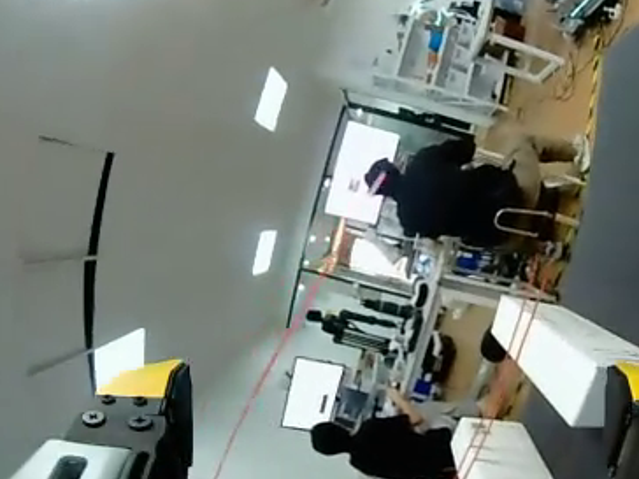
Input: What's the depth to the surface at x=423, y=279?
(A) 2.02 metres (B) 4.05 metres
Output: A
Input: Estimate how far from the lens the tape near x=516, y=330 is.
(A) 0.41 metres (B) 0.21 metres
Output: A
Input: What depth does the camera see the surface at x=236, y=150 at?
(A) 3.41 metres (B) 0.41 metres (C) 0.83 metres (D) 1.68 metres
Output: A
